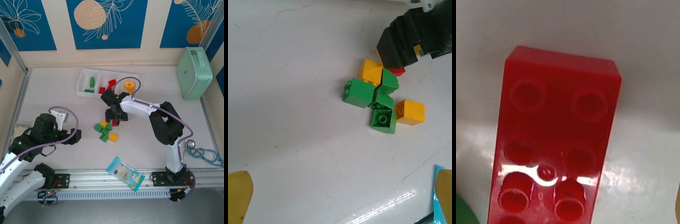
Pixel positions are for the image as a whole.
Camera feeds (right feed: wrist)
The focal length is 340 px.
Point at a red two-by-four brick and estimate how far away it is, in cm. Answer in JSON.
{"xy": [553, 153], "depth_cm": 9.6}
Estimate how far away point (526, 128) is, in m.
0.09
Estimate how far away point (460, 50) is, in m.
0.11
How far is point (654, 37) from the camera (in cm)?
10.5
